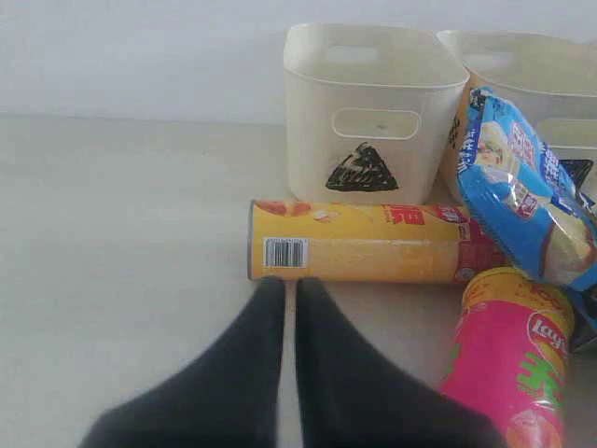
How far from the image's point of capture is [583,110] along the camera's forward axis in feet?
1.340

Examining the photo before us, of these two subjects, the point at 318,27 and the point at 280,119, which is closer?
the point at 318,27

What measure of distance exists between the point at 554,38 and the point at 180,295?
55.8 cm

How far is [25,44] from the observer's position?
606 millimetres

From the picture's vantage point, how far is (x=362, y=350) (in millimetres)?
78

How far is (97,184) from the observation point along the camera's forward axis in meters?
0.511

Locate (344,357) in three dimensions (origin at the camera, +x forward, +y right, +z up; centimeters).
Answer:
(7.5, 0.8, -2.5)

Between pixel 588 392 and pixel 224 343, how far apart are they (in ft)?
1.085

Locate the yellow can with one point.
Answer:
(364,243)

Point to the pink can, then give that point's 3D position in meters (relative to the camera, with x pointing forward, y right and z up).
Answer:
(513, 355), at (0.249, 0.117, -0.082)

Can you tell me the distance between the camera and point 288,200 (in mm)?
502

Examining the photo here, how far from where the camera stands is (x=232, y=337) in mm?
85

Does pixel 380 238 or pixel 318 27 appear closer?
pixel 380 238

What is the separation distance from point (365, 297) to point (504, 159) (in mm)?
167

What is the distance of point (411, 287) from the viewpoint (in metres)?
0.390

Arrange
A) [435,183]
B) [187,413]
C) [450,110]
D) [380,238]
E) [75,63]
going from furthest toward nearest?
[75,63] > [435,183] > [450,110] > [380,238] > [187,413]

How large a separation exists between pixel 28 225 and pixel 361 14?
0.460 m

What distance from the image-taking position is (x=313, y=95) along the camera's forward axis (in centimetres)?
41.0

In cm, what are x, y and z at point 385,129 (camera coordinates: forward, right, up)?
(62.5, 12.2, 10.0)
